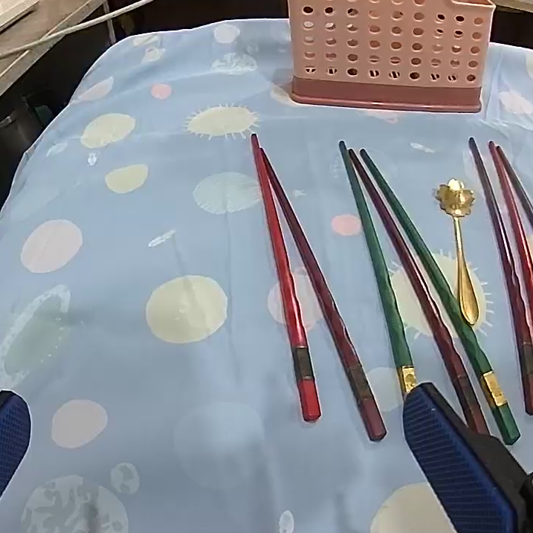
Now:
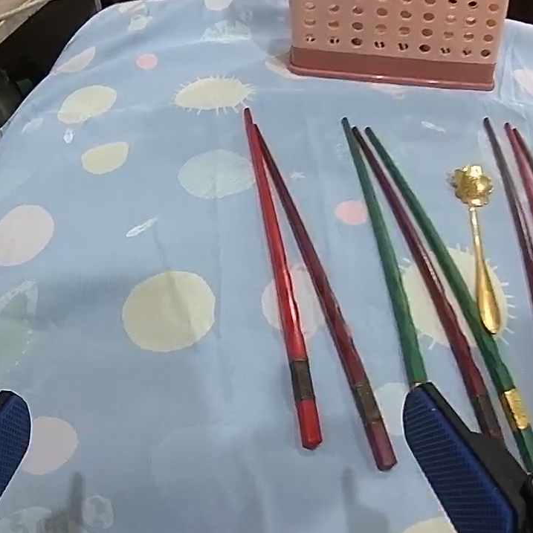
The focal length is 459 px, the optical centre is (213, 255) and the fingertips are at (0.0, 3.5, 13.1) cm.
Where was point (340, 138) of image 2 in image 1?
[337, 159]
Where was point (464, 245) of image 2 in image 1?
[447, 251]
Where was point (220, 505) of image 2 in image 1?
[232, 471]
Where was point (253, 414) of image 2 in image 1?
[260, 394]
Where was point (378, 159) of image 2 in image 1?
[371, 177]
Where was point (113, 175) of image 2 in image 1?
[134, 194]
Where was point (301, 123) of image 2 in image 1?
[302, 147]
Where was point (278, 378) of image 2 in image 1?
[282, 364]
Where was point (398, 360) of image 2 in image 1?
[387, 348]
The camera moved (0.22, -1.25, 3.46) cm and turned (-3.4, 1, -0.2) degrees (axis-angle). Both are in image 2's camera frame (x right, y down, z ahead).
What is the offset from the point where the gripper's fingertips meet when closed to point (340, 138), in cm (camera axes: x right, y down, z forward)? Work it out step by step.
Same point in image 1: (337, 159)
Lens distortion: small
With the camera's turn undone = (337, 159) rotated by (3.4, -1, 0.2) degrees = (331, 131)
Disparity in x = 331 - 340 = -9 px, too small to triangulate
Depth ≈ 29.8 cm
Right of the camera ≈ 8.7 cm
Down from the camera ≈ -8.0 cm
Offset = (right, down, depth) - fingertips = (8.7, -8.0, 29.8) - (0.0, 3.5, 13.1) = (8.7, -11.5, 16.7) cm
Between the fingers? no
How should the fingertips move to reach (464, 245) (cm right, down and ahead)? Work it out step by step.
Same point in image 1: (447, 251)
Lens distortion: too large to triangulate
Depth ≈ 22.9 cm
Right of the camera ≈ 14.1 cm
Down from the camera ≈ -0.6 cm
Offset = (right, down, depth) - fingertips = (14.1, -0.6, 22.9) - (0.0, 3.5, 13.1) = (14.1, -4.1, 9.8) cm
Between the fingers? no
